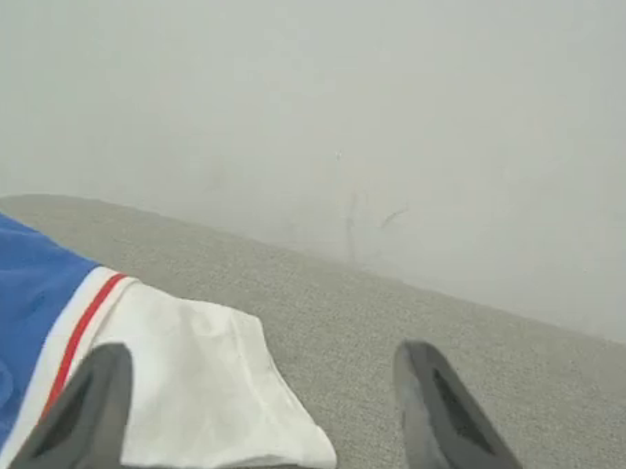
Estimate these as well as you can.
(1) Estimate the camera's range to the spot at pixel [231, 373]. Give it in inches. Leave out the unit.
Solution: 12.6
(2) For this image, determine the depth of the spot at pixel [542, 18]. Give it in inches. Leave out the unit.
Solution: 21.9
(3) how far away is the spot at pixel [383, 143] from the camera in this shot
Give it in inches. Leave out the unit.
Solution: 24.7
